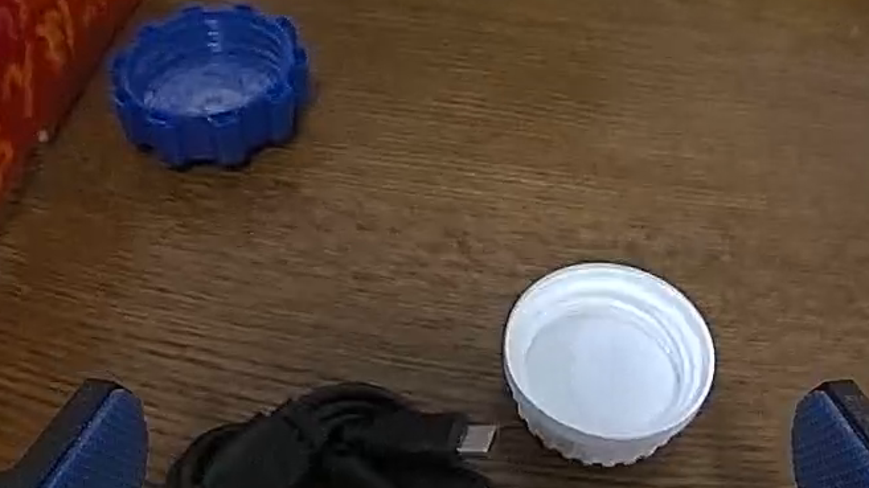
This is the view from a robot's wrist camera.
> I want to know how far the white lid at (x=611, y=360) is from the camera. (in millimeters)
about 151mm
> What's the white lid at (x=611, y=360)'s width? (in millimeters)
about 41mm
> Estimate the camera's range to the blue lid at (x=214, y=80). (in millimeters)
about 219mm
